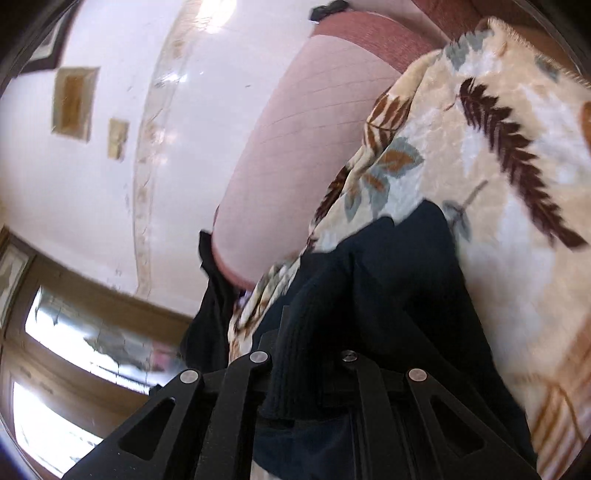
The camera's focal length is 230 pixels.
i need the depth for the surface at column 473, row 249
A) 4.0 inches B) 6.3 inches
B
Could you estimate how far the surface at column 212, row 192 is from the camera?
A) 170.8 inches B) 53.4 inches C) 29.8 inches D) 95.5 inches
C
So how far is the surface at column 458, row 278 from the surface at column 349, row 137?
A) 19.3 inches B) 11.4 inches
B
